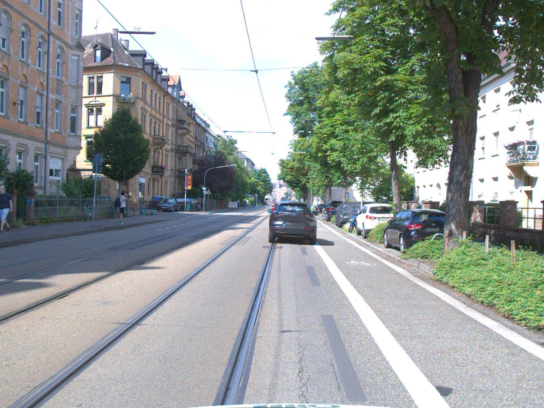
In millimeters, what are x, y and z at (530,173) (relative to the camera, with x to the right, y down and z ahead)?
(14933, -1680, 31810)

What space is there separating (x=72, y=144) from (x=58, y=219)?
17584 mm

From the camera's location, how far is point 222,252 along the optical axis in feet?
52.2

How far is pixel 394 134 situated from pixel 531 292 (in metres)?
14.8

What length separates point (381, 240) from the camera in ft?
75.9

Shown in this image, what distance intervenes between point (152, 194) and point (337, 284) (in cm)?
6487

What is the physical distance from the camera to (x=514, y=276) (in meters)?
9.10

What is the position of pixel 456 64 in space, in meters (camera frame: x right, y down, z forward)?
(4.46, -3.22, 13.29)

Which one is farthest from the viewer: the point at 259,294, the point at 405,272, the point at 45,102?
the point at 45,102

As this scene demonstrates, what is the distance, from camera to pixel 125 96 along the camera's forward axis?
6845 centimetres

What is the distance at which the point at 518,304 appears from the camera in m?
8.03

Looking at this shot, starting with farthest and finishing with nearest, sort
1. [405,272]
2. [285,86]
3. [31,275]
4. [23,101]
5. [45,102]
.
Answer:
[285,86] → [45,102] → [23,101] → [405,272] → [31,275]

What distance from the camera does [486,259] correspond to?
1092cm

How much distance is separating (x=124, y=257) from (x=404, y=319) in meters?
8.43

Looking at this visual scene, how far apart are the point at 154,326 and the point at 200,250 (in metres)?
9.63

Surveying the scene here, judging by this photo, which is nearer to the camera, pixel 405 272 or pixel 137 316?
pixel 137 316

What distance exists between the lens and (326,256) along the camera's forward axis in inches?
625

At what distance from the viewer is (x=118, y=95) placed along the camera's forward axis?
61.9 m

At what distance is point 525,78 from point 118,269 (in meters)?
12.9

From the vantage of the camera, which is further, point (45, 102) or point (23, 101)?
point (45, 102)

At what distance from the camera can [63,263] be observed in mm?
12384

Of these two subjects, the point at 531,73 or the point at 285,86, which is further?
the point at 285,86

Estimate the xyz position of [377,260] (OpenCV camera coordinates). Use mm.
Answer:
(2941, 1508, 15373)
